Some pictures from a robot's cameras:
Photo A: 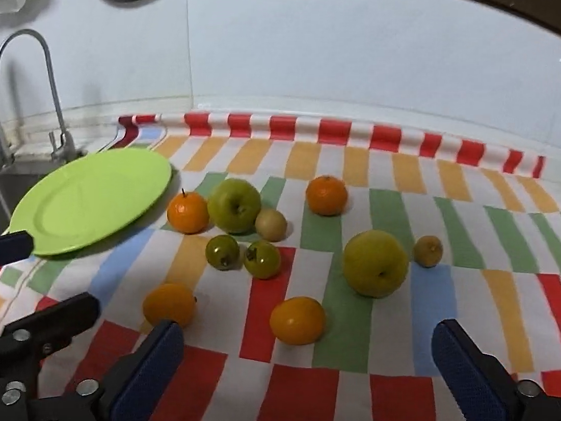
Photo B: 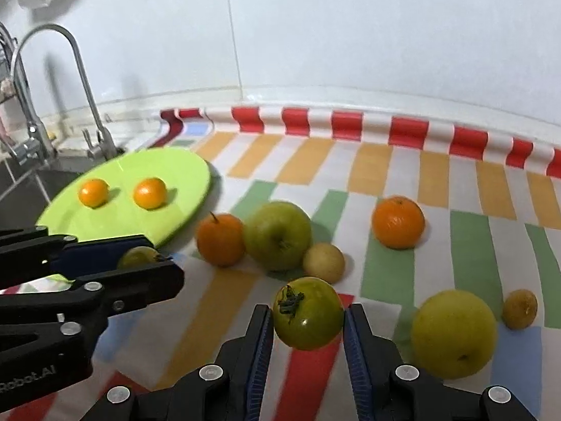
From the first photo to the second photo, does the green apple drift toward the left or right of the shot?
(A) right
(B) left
B
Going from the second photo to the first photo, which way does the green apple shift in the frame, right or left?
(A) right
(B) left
A
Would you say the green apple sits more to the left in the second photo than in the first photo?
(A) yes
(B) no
A
